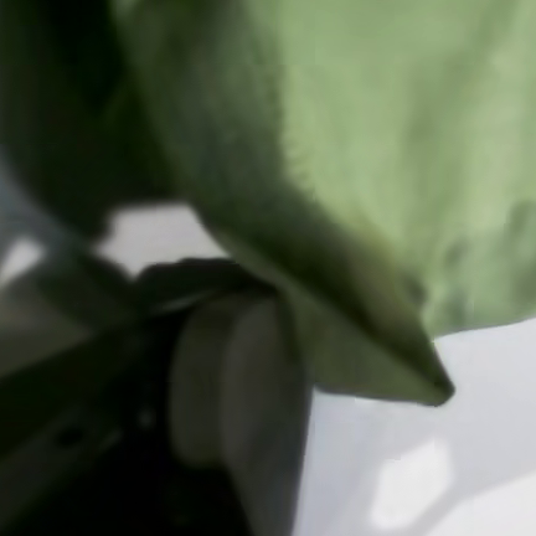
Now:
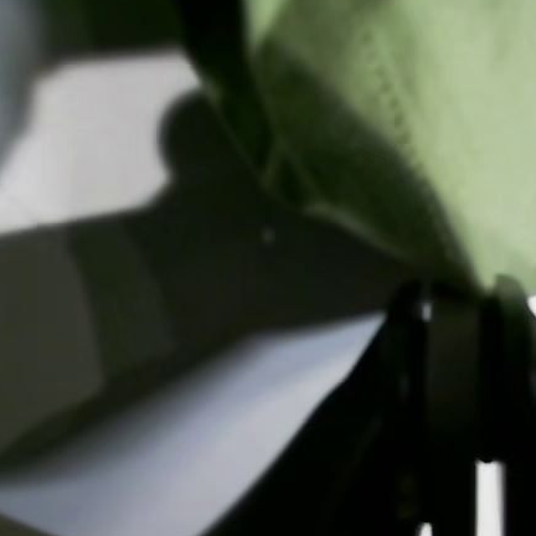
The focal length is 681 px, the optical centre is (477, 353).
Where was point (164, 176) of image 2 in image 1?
moved
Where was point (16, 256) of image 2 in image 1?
moved
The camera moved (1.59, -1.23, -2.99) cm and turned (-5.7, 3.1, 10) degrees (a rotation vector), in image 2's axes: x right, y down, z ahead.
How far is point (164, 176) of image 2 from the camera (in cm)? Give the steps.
Match in image 1: it moved, so can't triangulate
Estimated depth ≈ 10.9 cm
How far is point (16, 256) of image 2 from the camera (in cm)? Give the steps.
Match in image 1: it moved, so can't triangulate
Estimated depth ≈ 10.4 cm
